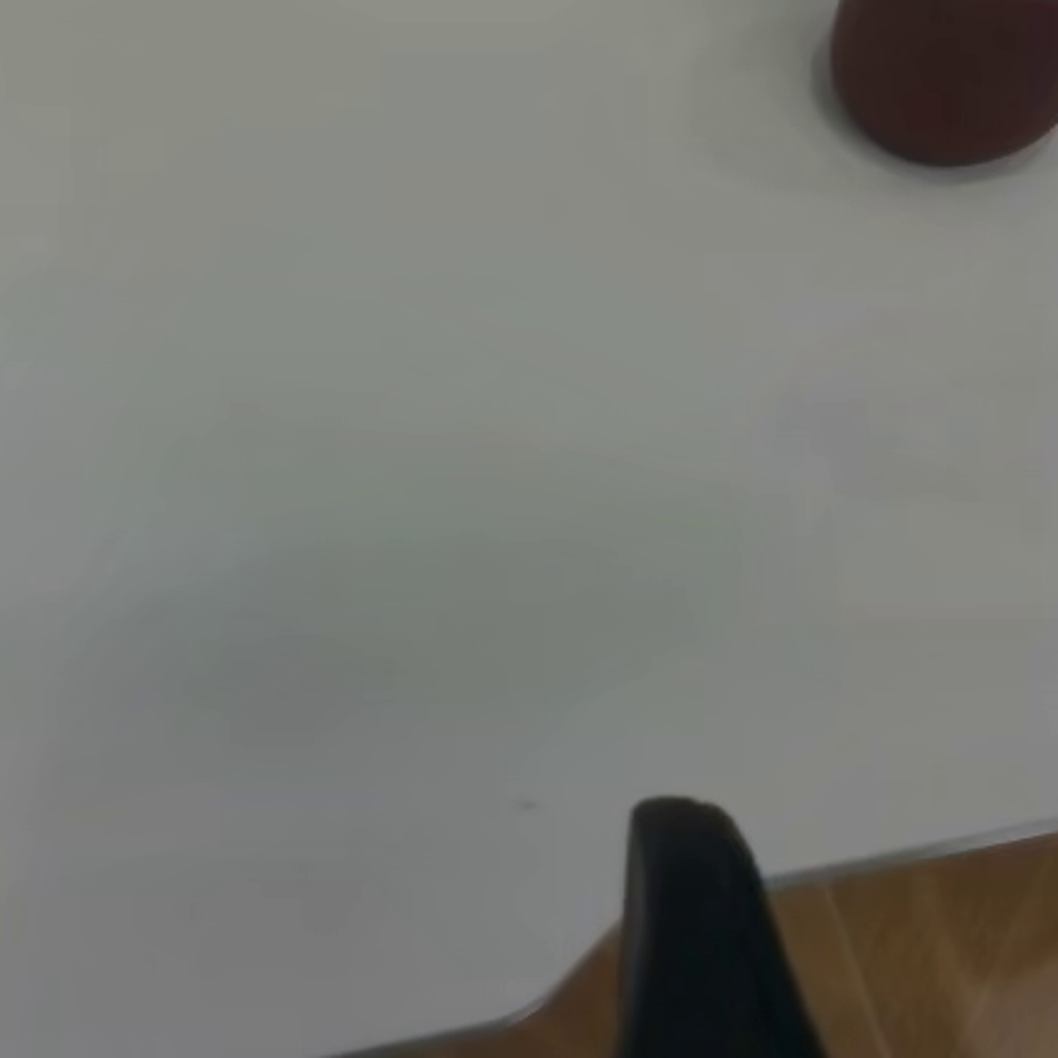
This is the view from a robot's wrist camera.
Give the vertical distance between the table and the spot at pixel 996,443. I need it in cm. 0.0 centimetres
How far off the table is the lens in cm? 47.4 centimetres
